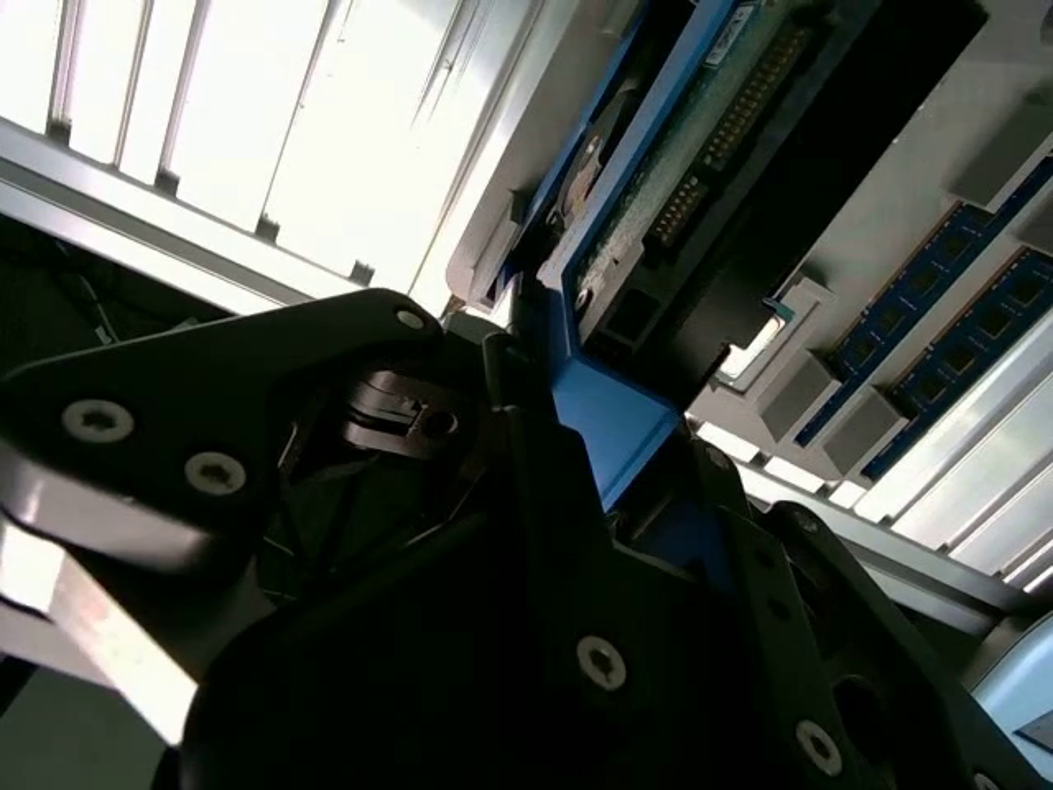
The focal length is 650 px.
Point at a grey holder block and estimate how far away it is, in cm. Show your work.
Position in the image: (864, 432)
Edges: (831, 460), (889, 402)
Apparent size = √((889 − 831)² + (460 − 402)²) = 82 px
True size ≈ 3.5 cm
Depth = focal length × true size ÷ apparent size = 650 × 3.5 ÷ 82 = 27.7 cm
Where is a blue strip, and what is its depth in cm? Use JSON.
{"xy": [971, 229], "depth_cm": 22.8}
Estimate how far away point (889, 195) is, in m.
0.241
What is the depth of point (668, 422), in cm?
12.0
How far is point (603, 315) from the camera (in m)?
0.119
